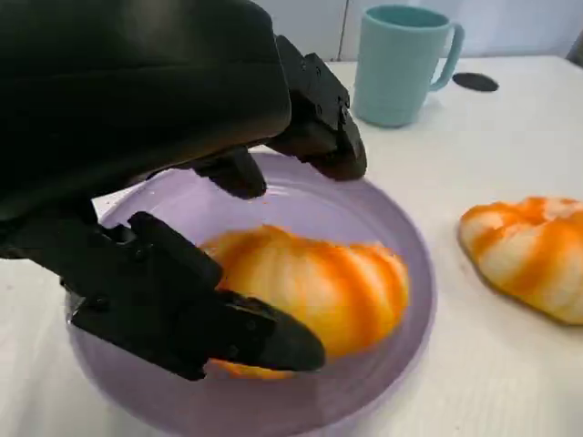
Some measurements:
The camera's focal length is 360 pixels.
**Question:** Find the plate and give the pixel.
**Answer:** <301, 205>

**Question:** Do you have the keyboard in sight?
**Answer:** No

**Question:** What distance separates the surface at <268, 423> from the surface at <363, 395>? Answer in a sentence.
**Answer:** The 3D distance between the surface at <268, 423> and the surface at <363, 395> comes to 1.7 in.

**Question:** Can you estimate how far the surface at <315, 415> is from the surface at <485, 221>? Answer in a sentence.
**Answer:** The surface at <315, 415> lies at a distance from the surface at <485, 221> of about 6.1 in.

